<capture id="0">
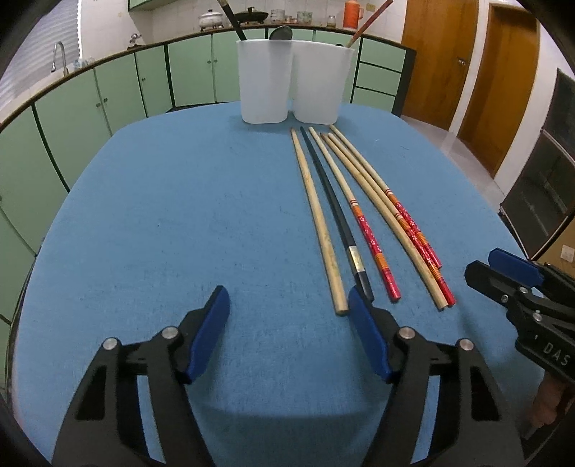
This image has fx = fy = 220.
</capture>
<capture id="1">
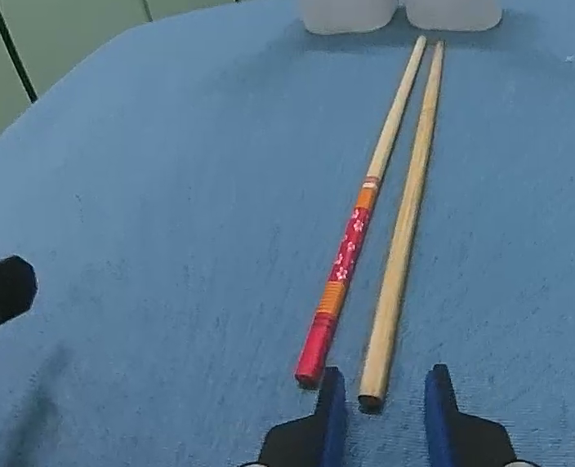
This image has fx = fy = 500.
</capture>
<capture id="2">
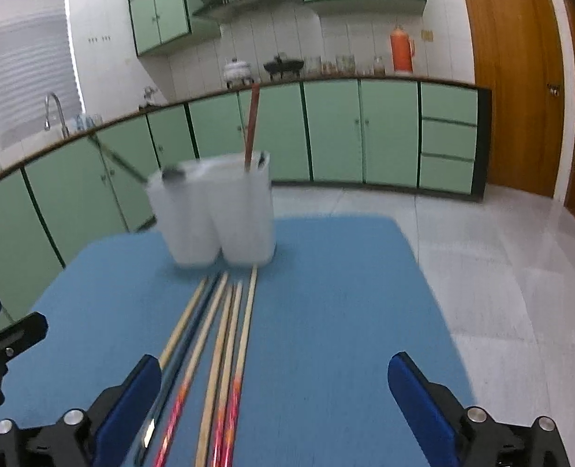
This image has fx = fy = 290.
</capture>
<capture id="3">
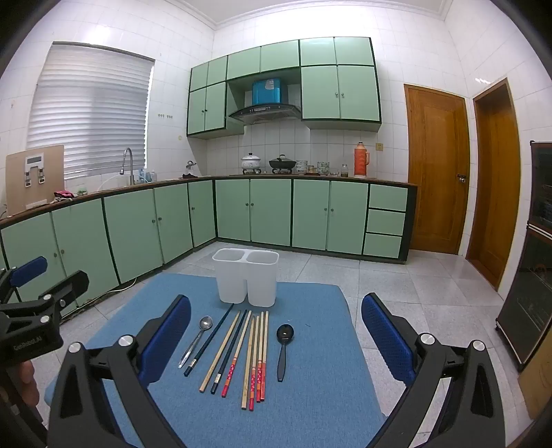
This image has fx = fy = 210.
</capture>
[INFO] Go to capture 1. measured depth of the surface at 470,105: 9 in
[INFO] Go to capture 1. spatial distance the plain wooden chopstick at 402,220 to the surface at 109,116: 10 in
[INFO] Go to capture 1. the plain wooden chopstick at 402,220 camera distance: 7 in
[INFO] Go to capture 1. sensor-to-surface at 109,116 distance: 13 in
